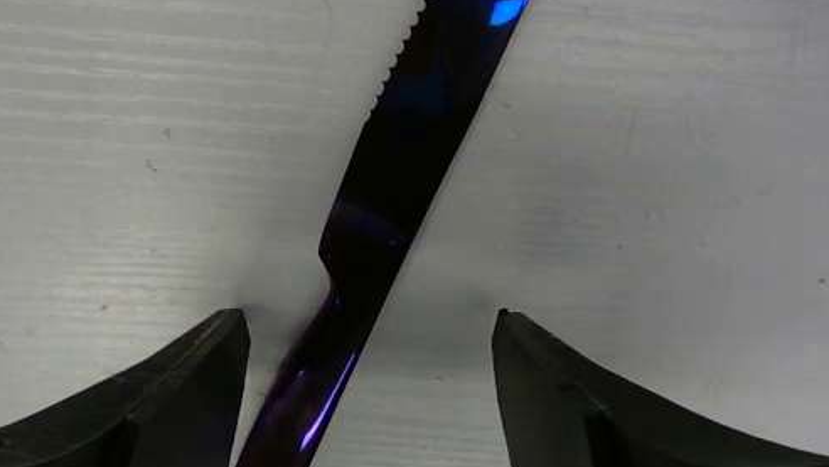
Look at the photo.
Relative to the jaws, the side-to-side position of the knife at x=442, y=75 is 15 millimetres to the right.
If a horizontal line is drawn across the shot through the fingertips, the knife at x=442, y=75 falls above it.
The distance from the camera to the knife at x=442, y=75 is 136 millimetres.
